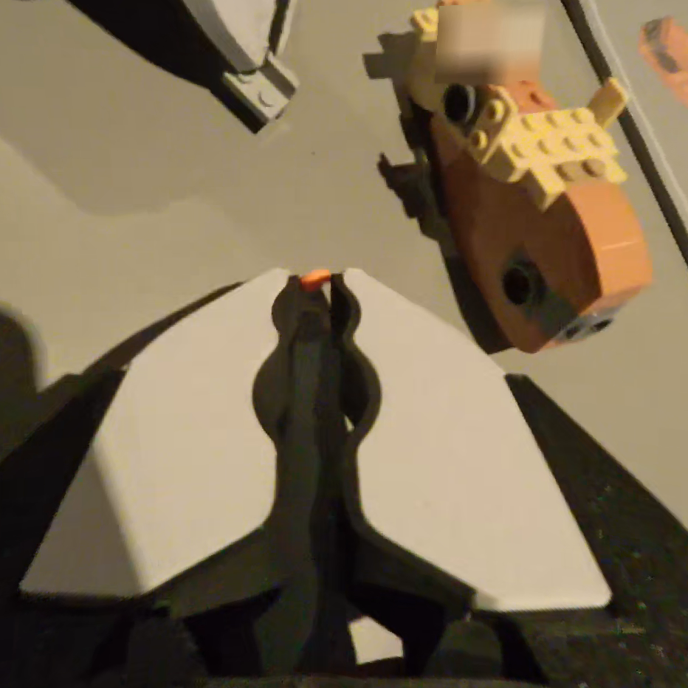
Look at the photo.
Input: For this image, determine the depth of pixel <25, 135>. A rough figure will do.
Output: 0.14 m
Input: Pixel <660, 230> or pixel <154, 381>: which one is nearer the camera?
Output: pixel <154, 381>
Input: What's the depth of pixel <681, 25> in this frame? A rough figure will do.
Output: 0.23 m
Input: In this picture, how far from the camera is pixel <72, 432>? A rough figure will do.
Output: 0.08 m
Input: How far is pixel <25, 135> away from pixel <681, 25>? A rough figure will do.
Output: 0.24 m
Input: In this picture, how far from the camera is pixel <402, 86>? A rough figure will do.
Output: 0.18 m
